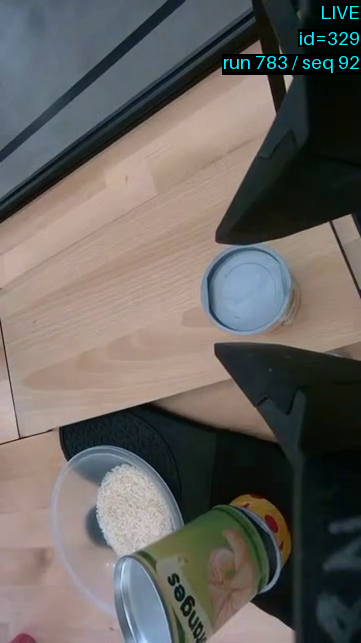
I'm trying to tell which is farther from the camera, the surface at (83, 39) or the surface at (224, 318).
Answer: surface at (83, 39)
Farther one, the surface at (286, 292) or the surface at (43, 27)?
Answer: surface at (43, 27)
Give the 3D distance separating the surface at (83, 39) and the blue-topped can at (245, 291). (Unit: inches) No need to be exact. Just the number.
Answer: 85
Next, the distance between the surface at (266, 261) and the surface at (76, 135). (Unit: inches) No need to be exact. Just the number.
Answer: 72
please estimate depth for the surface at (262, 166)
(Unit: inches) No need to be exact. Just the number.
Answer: 3
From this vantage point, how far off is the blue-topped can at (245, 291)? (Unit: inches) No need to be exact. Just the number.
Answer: 9
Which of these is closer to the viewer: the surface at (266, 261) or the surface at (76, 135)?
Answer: surface at (266, 261)
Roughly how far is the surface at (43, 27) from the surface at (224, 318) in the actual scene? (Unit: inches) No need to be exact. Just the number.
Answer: 98
